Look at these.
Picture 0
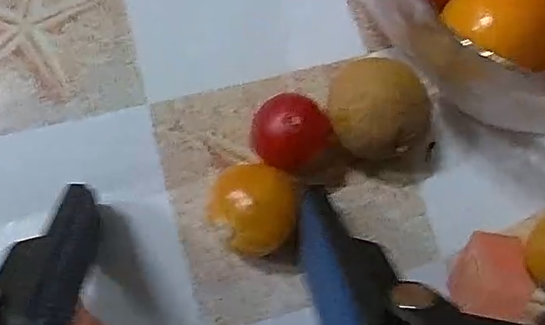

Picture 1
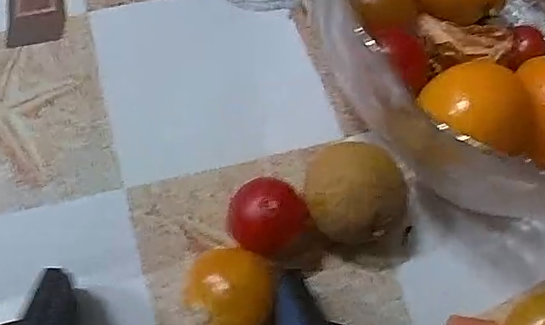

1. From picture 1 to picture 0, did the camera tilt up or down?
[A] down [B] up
A
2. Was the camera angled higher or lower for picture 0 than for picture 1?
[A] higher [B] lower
B
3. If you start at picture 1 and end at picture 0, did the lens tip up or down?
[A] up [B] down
B
